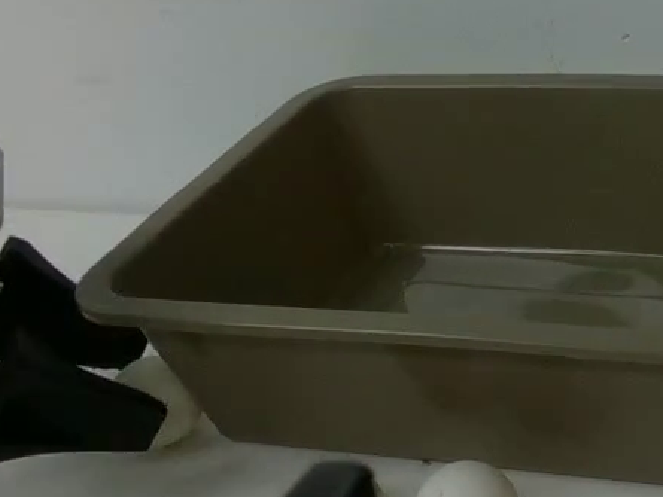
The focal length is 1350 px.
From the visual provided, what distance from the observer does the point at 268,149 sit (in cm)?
68.5

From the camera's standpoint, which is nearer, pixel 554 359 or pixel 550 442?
pixel 554 359

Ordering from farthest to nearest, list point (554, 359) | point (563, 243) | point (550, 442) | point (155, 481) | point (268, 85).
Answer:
point (268, 85) > point (563, 243) > point (155, 481) > point (550, 442) > point (554, 359)

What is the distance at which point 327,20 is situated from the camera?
0.732 m

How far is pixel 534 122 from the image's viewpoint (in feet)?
2.193

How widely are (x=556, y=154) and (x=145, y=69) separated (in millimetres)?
263

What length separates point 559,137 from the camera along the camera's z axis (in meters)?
0.665

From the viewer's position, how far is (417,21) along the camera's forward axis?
2.315 feet

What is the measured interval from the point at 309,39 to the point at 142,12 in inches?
4.07

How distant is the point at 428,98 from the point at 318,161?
68 millimetres

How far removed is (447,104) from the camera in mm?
686

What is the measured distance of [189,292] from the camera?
2.090 ft

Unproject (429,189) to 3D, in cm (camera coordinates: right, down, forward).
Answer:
(5.1, -3.1, 72.0)

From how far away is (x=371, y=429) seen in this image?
57.8 centimetres

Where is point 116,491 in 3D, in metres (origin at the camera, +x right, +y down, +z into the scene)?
(-0.092, 0.107, 0.630)

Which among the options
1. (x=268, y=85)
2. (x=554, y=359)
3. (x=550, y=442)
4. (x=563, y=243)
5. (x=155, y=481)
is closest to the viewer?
(x=554, y=359)

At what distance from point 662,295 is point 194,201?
22.6cm

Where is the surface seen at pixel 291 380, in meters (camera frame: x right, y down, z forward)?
(-0.016, 0.054, 0.571)

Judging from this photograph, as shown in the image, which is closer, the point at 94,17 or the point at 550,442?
the point at 550,442

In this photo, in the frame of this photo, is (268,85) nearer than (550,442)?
No

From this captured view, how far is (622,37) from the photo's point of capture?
0.654m

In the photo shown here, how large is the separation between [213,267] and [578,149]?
0.606 feet

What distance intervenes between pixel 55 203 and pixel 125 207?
5.3 cm
